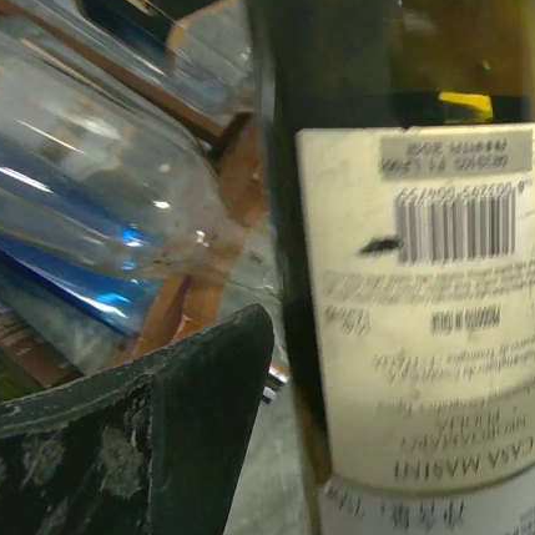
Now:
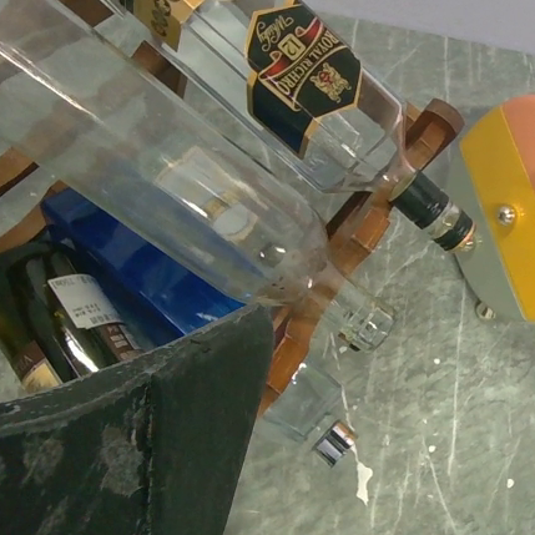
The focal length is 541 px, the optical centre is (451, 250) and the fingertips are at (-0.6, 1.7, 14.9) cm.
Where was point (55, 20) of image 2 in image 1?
out of view
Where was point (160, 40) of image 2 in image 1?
out of view
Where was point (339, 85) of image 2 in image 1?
out of view
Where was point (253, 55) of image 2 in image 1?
out of view
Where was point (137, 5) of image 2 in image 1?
out of view
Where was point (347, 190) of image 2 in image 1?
[228, 111]
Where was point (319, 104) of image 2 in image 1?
[181, 0]
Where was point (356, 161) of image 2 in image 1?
[242, 76]
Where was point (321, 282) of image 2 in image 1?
[219, 239]
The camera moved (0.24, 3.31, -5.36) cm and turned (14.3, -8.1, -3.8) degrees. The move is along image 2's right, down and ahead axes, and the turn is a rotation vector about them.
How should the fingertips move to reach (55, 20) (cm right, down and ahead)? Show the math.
Same point in image 1: out of view, so can't triangulate
Depth: about 23.9 cm
Right of the camera: about -17.8 cm
Down from the camera: about -10.3 cm
From the fingertips = (right, down, depth) - fingertips = (-17.8, -10.3, 23.9) - (-0.6, 1.7, 14.9) = (-17.2, -12.0, 9.0) cm
If I closed now, would that point be between the fingertips? no
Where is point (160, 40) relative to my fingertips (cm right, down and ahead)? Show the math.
Same point in image 1: out of view, so can't triangulate
Depth: about 29.7 cm
Right of the camera: about -16.2 cm
Down from the camera: about -11.7 cm
From the fingertips = (right, down, depth) - fingertips = (-16.2, -11.7, 29.7) - (-0.6, 1.7, 14.9) = (-15.6, -13.4, 14.8) cm
If I closed now, would that point be between the fingertips? no
